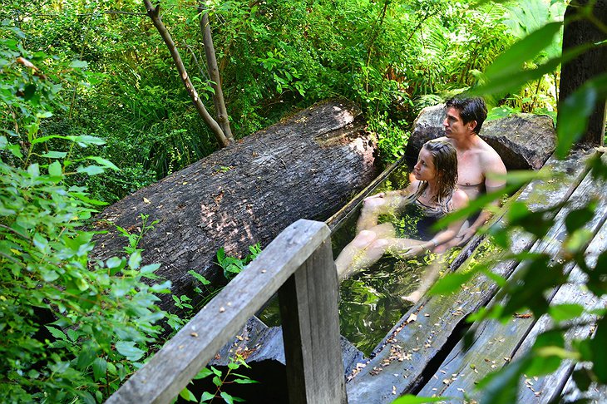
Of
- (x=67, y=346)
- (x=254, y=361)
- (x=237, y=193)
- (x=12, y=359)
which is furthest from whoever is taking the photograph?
(x=237, y=193)

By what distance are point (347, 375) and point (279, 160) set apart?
2.76 meters

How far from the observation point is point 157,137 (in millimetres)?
5965

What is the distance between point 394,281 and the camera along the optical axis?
446 centimetres

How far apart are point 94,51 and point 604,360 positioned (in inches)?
232

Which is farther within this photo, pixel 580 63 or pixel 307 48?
pixel 307 48

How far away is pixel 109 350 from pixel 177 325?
4.30 feet

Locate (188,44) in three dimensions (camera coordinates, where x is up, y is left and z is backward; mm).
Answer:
(1681, 1228, -6434)

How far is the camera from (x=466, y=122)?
5230 millimetres

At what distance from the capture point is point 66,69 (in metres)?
2.39

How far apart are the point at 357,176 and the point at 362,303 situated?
2.02 m

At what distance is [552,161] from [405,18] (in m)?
3.11

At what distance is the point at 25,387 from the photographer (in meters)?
2.42

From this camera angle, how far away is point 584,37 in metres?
4.50

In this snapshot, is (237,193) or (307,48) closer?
(237,193)

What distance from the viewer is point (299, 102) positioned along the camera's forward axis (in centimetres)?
687

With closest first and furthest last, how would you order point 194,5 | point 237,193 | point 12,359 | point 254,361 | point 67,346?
point 12,359 < point 67,346 < point 254,361 < point 237,193 < point 194,5

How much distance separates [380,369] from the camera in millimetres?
2943

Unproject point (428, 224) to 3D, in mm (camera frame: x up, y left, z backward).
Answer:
(-186, -1017, -4902)

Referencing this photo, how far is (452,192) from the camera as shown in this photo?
4988mm

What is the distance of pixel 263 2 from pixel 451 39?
2692 millimetres

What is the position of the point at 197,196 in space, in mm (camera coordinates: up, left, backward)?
(43, 849, -4828)

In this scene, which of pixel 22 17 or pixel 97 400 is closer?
pixel 97 400
